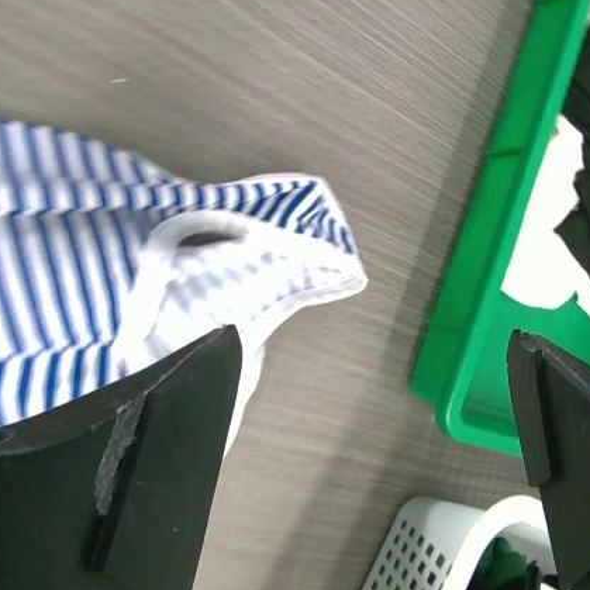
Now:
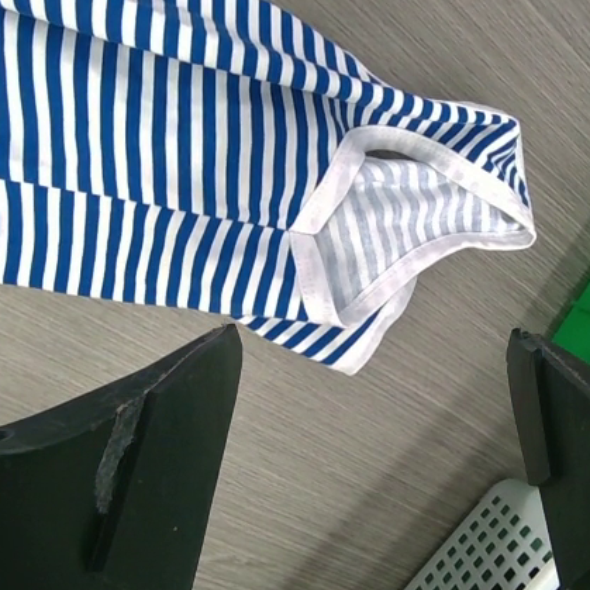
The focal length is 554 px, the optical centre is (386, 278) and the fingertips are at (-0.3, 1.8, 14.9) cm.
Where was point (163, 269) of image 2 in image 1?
out of view
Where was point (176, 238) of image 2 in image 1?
out of view
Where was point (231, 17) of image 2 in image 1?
out of view
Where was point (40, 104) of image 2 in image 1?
out of view
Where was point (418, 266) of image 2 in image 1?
[262, 336]
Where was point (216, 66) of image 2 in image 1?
out of view
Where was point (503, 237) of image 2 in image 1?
[337, 286]
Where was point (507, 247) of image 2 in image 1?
[343, 294]
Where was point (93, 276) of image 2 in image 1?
out of view
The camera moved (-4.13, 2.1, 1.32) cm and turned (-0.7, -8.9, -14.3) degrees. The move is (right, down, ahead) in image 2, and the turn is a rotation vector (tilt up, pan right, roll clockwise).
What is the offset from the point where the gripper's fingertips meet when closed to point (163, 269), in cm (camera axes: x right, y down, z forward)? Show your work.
Match in image 1: out of view, so can't triangulate
Depth by eye ≈ 24.0 cm
Right of the camera = (x − centre x) × depth / focal length = (163 − 386) × 24.0 / 554 = -9.7 cm
Down from the camera = (y − centre y) × depth / focal length = (269 − 278) × 24.0 / 554 = -0.4 cm
Offset = (right, down, depth) − fingertips = (-9.7, -0.4, 24.0) − (-0.3, 1.8, 14.9) = (-9.4, -2.2, 9.1) cm
Would the fingertips close on that exact spot? no
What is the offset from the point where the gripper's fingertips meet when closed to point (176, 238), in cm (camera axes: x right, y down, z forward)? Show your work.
Match in image 1: out of view, so can't triangulate
Depth by eye ≈ 23.8 cm
Right of the camera = (x − centre x) × depth / focal length = (176 − 386) × 23.8 / 554 = -9.0 cm
Down from the camera = (y − centre y) × depth / focal length = (238 − 278) × 23.8 / 554 = -1.7 cm
Offset = (right, down, depth) − fingertips = (-9.0, -1.7, 23.8) − (-0.3, 1.8, 14.9) = (-8.7, -3.5, 8.9) cm
Would the fingertips close on that exact spot? no
